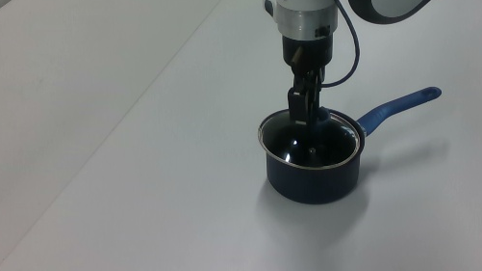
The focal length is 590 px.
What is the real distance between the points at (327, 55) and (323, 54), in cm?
1.1
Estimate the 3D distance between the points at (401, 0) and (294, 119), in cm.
26.4
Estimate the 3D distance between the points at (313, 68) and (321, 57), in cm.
2.1
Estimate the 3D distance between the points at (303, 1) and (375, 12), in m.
0.113
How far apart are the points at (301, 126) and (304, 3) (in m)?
0.212
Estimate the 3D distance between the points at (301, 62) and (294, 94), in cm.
4.7
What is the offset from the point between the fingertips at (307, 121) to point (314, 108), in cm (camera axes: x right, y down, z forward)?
1.4, -2.2, 1.9
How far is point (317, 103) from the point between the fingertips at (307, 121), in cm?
3.7
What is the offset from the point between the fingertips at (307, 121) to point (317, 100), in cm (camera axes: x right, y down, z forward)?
1.7, -3.5, 0.8
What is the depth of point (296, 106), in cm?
86.4
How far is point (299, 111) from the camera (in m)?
0.867
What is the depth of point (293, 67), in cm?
86.0
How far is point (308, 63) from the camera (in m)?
0.846
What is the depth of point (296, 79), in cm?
86.8
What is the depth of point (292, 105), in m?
0.864
